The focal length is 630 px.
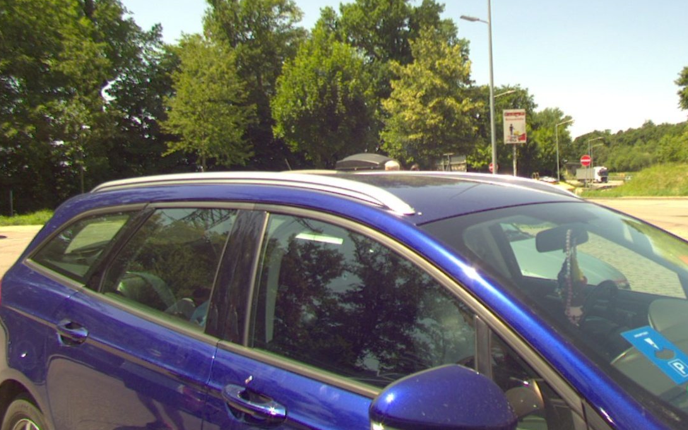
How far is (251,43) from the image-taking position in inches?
1866

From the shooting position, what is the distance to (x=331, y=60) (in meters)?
35.2

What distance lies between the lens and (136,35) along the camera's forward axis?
143ft

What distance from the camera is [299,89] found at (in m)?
34.8

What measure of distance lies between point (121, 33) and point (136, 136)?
6476 millimetres

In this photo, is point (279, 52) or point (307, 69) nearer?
point (307, 69)

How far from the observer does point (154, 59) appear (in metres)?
40.1

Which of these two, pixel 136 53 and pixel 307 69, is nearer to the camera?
pixel 307 69

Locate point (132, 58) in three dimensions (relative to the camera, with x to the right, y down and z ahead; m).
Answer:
(-13.44, -9.83, 41.13)

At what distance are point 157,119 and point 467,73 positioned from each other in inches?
850

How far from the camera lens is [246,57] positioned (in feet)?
144

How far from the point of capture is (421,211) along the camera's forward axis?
2505 mm

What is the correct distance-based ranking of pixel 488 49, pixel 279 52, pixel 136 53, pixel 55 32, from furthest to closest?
pixel 279 52 > pixel 136 53 > pixel 55 32 > pixel 488 49

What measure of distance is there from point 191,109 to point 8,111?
8.91 metres

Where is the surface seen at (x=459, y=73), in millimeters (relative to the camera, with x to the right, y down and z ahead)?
(4480, -5273, 23599)

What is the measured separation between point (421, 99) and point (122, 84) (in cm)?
2209

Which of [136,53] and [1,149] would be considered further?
[136,53]

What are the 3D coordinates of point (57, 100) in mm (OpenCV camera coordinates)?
(-11976, -4752, 27420)

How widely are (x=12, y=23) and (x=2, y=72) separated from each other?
2760 millimetres

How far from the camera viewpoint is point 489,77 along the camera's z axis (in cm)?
2632

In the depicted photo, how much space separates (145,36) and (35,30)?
14.0 metres

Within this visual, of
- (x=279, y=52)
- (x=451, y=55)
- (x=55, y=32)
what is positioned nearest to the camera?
(x=451, y=55)

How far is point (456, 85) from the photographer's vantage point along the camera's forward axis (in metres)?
23.8
